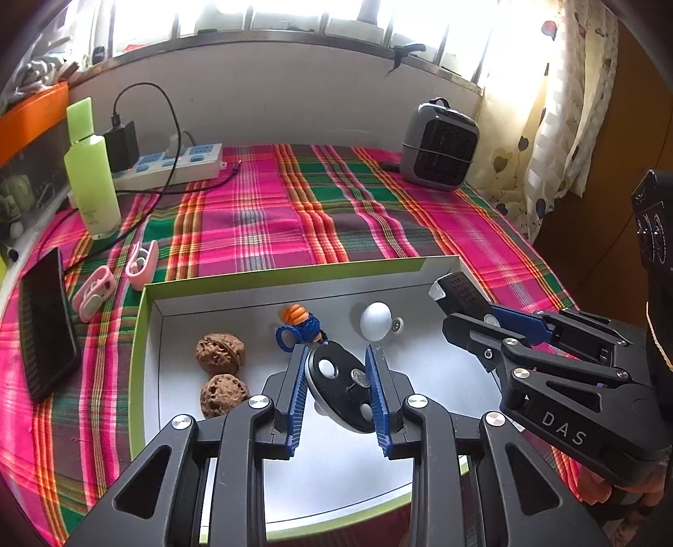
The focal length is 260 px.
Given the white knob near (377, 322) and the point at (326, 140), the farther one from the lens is the point at (326, 140).
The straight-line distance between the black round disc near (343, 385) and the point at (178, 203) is 11 in.
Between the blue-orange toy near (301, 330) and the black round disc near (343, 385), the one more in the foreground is the black round disc.
